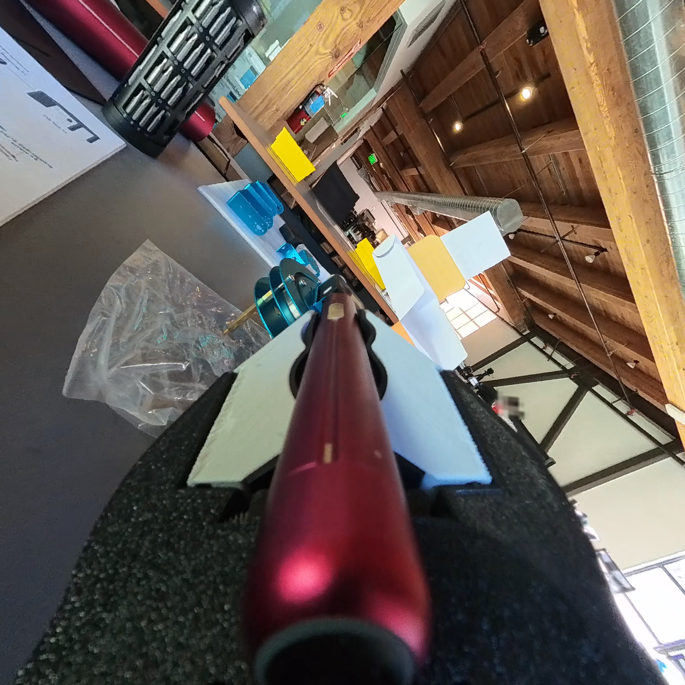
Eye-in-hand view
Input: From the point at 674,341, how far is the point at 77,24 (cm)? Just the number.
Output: 481.5
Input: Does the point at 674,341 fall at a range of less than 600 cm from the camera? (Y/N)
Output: Y.
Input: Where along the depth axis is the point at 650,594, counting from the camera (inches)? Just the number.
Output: 160.3
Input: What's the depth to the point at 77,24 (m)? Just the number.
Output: 0.307
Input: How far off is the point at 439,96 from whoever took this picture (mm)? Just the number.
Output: 4936
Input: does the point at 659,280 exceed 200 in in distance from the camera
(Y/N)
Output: N.
